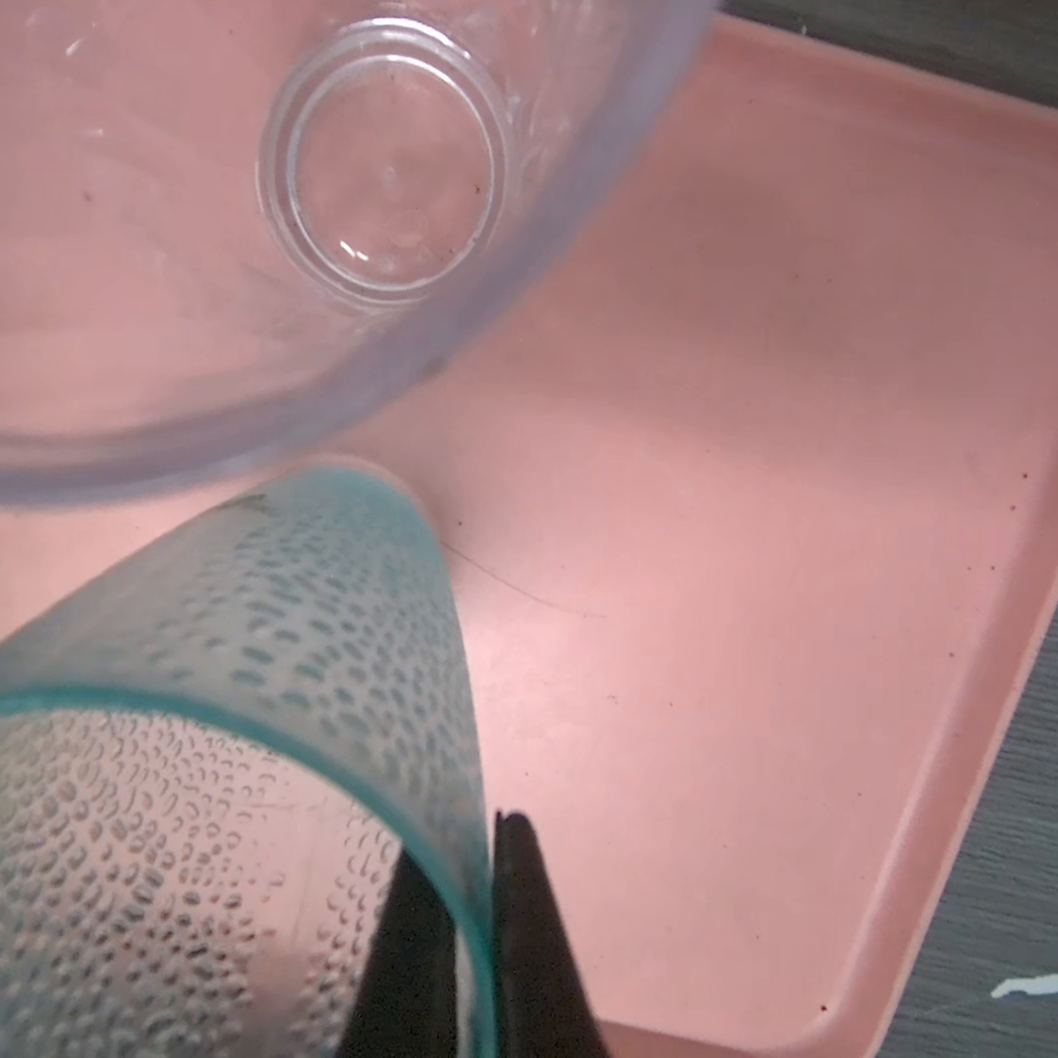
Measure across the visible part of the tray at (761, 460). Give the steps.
Real span ≈ 18.0 cm
Edges: (393, 405), (1032, 660)
Span in pixels = √((1032 − 393)² + (660 − 405)²) = 688 px
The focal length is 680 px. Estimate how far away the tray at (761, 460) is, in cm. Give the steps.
Depth = focal length × real span ÷ span in pixels = 680 × 18.0 ÷ 688 = 17.8 cm
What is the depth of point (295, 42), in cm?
16.1
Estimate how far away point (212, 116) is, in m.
0.165
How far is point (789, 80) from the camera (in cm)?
16.1
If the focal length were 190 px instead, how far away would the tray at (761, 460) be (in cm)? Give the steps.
Depth = focal length × real span ÷ span in pixels = 190 × 18.0 ÷ 688 = 5.0 cm
